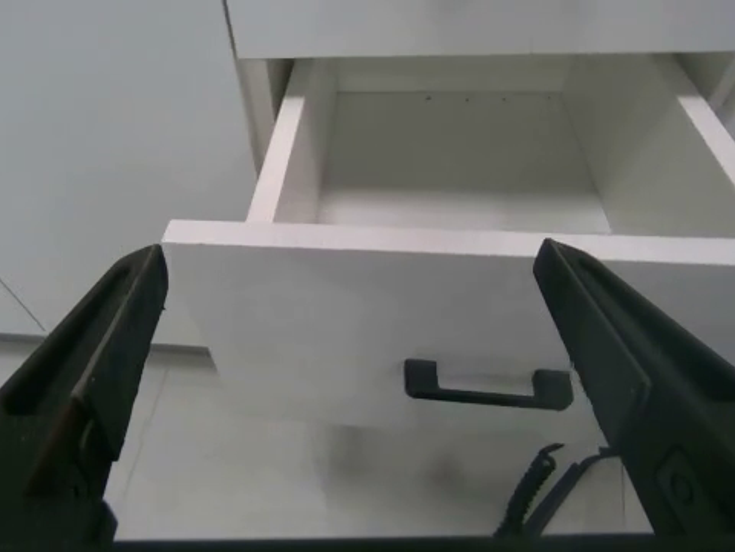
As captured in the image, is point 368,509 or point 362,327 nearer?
point 362,327

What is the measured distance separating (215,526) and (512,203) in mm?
532

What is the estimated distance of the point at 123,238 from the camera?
0.524 m

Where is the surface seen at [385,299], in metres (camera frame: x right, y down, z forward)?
(0.009, 0.013, 0.283)

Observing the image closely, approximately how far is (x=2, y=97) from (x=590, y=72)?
1.871 feet

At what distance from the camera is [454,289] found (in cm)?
27.5

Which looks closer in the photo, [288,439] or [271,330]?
[271,330]

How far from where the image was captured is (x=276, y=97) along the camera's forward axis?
416mm

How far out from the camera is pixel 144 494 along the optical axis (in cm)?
64.7

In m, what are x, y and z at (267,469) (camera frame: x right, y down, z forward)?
(-0.137, 0.262, 0.670)

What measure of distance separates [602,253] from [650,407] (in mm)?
177

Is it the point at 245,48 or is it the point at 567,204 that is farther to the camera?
the point at 567,204

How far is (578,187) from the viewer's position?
0.541m

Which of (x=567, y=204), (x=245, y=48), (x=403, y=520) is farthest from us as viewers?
(x=403, y=520)

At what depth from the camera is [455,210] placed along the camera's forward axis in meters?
0.523

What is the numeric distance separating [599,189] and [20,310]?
0.716 metres

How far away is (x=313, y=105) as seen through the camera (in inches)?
17.75

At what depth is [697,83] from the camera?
0.413 metres

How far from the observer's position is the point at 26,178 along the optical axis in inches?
18.15

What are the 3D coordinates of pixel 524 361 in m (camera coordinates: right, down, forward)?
(0.095, 0.052, 0.322)

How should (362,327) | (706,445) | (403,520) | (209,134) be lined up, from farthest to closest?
(403,520)
(209,134)
(362,327)
(706,445)

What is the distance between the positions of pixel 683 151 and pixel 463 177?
0.692 feet

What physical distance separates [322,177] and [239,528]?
0.454 metres
